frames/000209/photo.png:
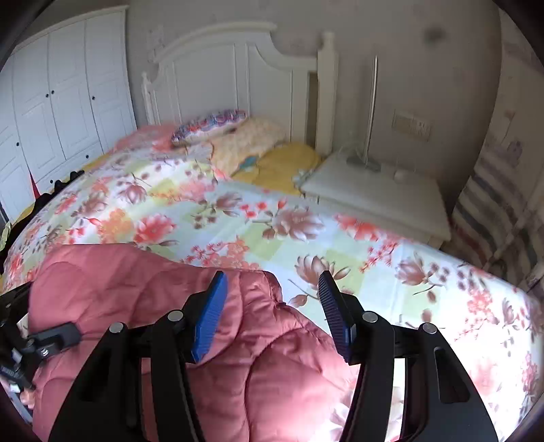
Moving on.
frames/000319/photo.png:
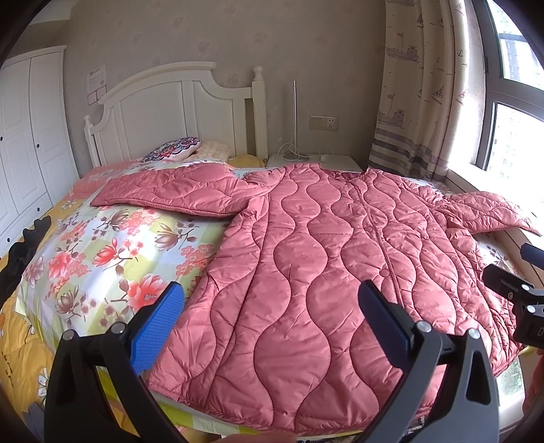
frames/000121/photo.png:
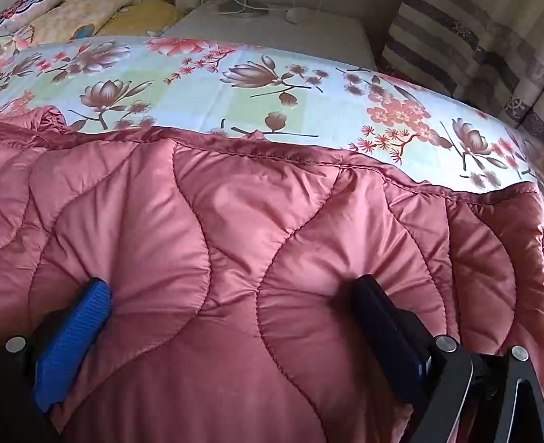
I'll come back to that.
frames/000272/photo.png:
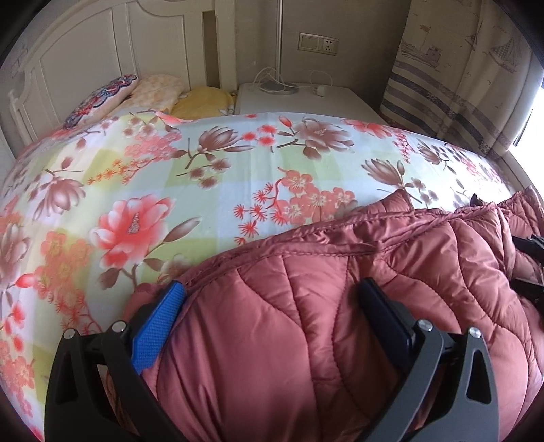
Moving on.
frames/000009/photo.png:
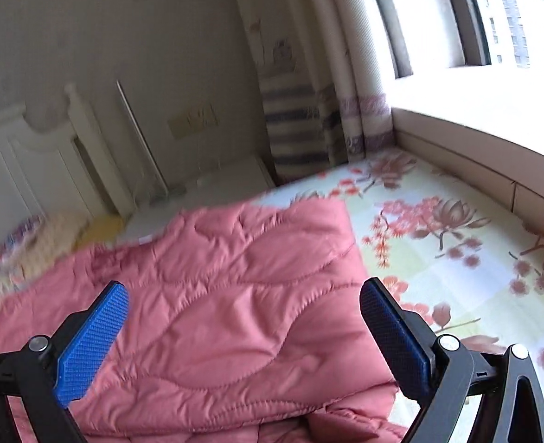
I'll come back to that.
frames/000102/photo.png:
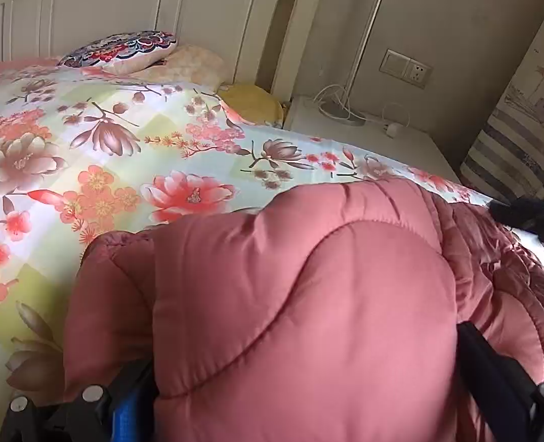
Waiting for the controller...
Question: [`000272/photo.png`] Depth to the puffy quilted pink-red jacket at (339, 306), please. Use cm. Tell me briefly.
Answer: It's roughly 10.1 cm from the lens.

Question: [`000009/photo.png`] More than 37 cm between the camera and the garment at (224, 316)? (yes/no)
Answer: no

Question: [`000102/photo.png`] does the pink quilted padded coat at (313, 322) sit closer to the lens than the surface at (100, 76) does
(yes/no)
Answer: yes

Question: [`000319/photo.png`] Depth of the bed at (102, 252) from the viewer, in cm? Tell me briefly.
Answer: I'd estimate 29.8 cm.

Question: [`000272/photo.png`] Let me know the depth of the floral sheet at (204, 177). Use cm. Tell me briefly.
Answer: Roughly 19.1 cm from the viewpoint.

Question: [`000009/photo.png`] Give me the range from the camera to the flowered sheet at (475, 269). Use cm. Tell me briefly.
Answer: The depth is 19.5 cm.

